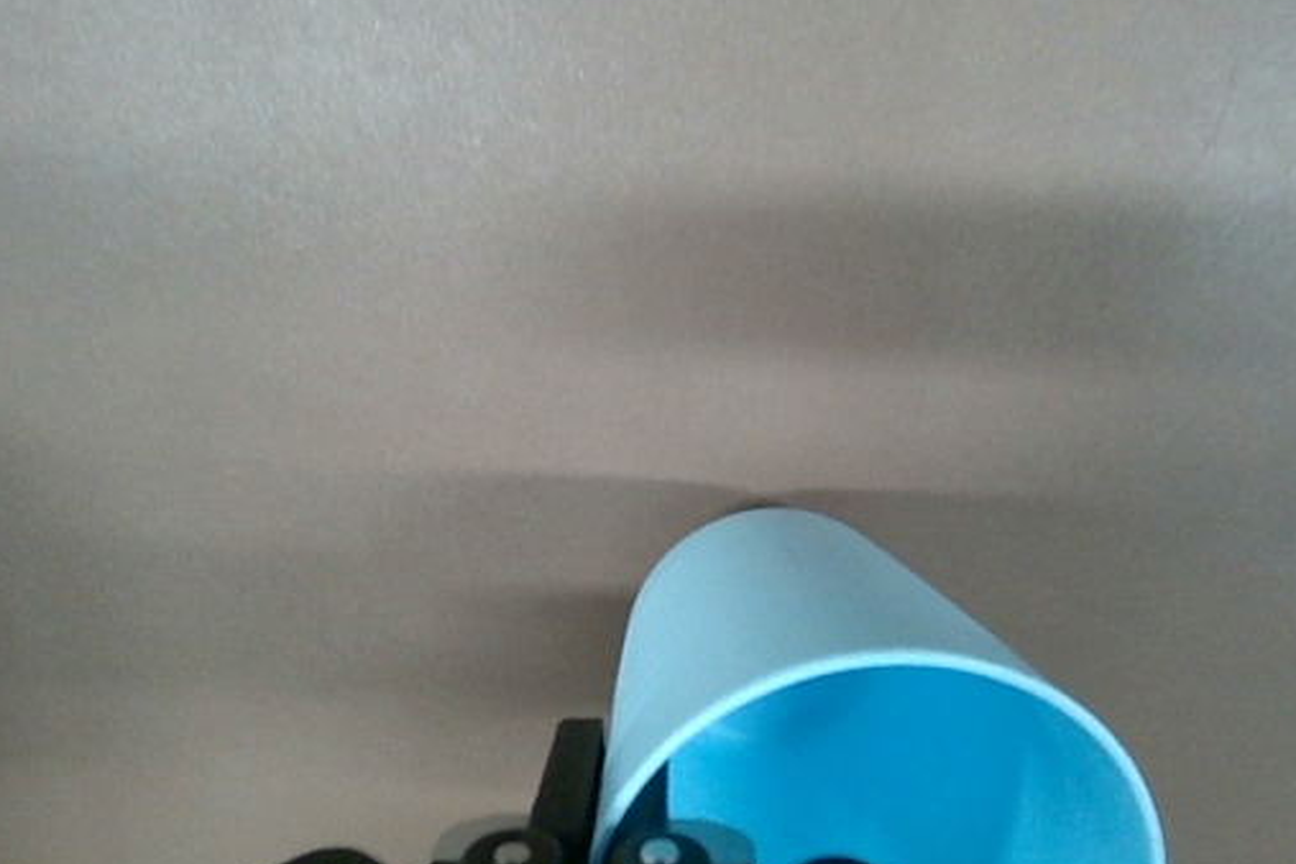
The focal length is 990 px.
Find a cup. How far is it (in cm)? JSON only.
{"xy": [826, 709], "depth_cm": 21.4}
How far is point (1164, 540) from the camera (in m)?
0.214
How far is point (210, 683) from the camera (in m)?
0.229
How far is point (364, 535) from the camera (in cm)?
21.8
